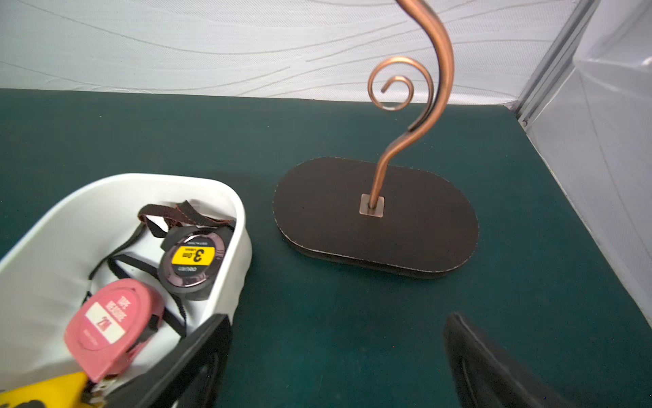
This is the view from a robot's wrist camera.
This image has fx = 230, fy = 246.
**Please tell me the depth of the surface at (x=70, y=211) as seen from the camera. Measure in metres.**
0.21

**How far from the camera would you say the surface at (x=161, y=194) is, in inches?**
9

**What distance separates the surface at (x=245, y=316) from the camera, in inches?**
8

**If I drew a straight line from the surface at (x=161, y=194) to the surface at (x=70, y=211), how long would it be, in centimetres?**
8

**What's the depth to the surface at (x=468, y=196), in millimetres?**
298

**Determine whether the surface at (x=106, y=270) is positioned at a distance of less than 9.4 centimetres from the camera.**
No.

